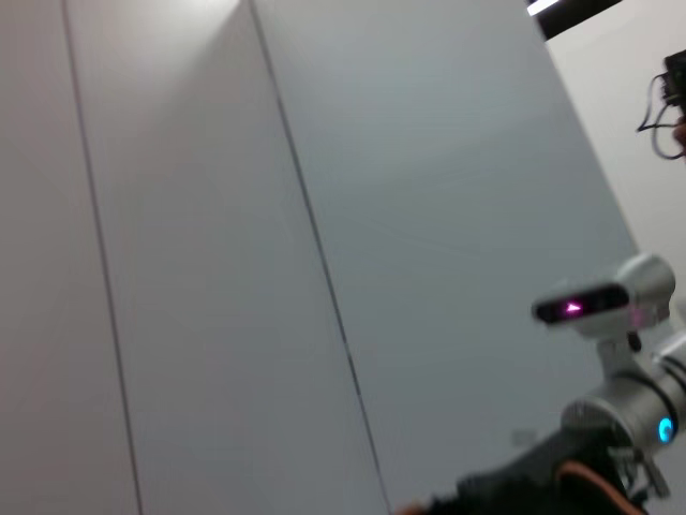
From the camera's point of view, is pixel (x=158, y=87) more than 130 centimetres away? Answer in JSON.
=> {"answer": false}
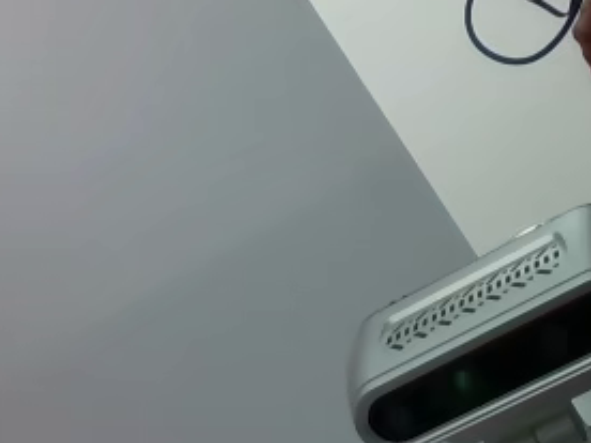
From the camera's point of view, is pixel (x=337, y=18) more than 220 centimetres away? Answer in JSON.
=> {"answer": true}
